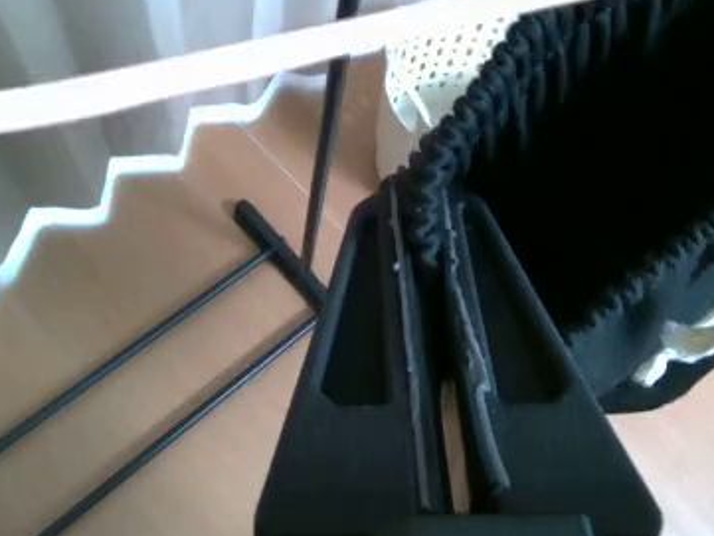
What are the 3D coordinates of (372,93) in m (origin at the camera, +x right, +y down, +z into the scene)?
(0.037, -0.407, 1.499)

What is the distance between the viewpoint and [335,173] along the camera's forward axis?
4.550 feet

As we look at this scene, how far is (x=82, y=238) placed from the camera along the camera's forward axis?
1263 mm

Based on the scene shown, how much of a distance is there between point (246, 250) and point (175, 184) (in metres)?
0.215

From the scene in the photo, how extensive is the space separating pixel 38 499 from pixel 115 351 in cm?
26.2

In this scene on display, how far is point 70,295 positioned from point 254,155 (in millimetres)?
466

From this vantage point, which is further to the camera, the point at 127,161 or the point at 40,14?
the point at 127,161

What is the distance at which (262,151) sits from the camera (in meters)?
1.403

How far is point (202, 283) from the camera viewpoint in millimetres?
1244

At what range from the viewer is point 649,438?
1221 mm

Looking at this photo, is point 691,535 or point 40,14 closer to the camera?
point 40,14

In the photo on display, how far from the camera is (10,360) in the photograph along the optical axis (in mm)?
1140

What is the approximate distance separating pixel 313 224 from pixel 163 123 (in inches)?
16.70

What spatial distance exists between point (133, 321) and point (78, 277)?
0.142m

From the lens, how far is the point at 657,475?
1192 millimetres

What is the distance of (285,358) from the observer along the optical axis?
119.3 centimetres

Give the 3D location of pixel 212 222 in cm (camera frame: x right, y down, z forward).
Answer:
(-29.1, -9.2, 130.8)

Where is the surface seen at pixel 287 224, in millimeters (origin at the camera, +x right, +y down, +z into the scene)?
(-141, -89, 1323)

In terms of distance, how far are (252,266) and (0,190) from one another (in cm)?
45.0

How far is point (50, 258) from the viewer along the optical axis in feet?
4.060
